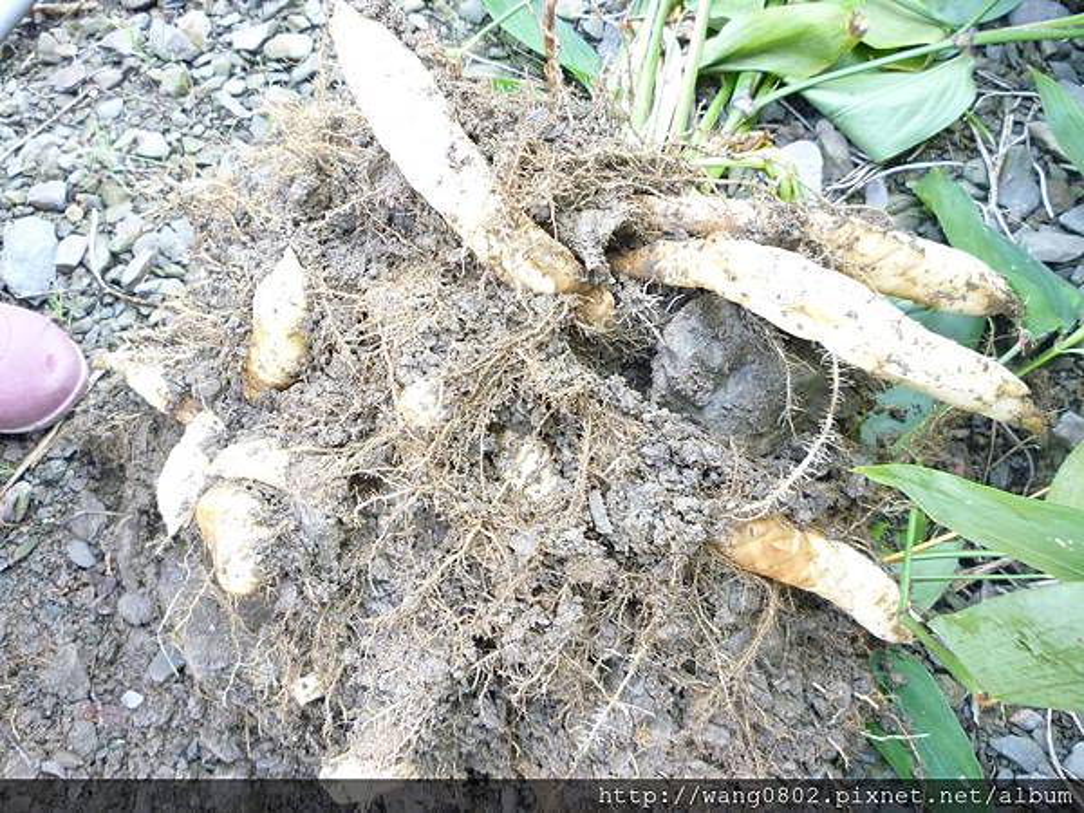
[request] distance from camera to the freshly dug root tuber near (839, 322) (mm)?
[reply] 784 mm
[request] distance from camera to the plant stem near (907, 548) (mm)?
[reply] 815 mm
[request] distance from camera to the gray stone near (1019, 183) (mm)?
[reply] 1035 mm
